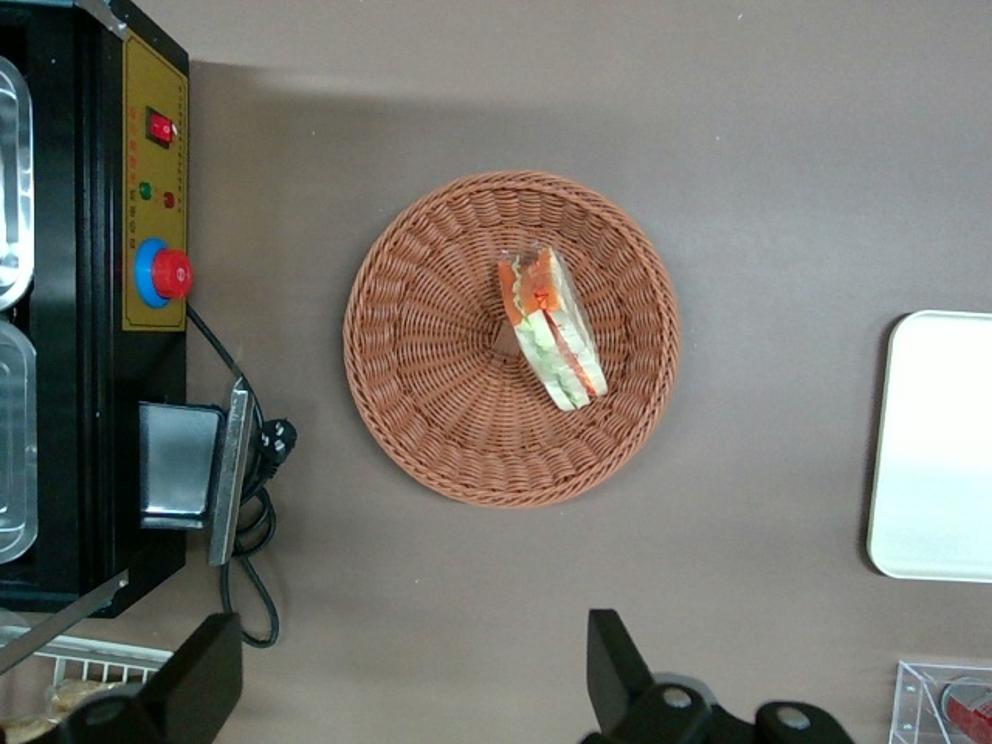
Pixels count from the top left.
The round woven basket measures 11in across.
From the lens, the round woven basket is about 22in away.
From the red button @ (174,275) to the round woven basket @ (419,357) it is 8in.
